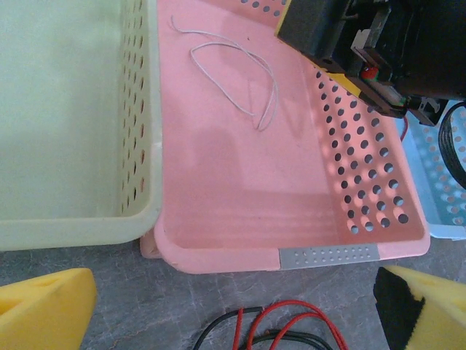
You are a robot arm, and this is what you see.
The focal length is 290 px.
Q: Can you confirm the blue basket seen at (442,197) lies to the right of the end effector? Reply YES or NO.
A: YES
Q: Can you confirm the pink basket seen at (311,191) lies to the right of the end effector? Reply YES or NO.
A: YES
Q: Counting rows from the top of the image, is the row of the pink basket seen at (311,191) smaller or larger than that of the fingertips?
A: The row number is smaller for the pink basket seen at (311,191).
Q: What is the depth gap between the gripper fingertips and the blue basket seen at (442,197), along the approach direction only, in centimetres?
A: Close to 26.9 cm.
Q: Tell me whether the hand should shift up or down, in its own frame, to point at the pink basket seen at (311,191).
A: Shift down.
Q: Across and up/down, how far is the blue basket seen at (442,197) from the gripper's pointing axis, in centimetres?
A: Move 28.4 cm right and 12.2 cm down.
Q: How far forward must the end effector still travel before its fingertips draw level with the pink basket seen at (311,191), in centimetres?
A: 18.4 cm in the pointing direction.
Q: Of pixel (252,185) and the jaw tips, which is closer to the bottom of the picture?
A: The jaw tips are closer to the bottom edge than pixel (252,185).
